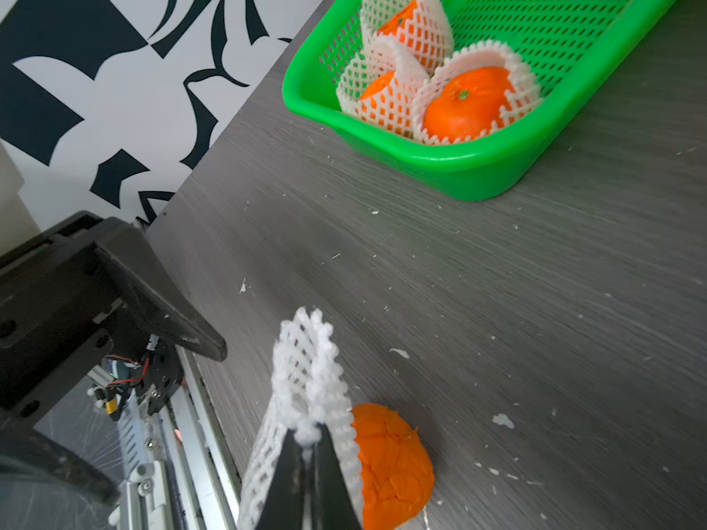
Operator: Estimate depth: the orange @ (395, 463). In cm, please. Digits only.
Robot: 17.0
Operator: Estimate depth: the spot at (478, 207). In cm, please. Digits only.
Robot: 26.7
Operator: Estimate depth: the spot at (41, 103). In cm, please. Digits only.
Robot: 42.2
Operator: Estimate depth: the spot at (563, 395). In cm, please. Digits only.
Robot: 19.7
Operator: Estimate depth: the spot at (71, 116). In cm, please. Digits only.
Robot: 45.3
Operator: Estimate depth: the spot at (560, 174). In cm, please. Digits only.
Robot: 25.1
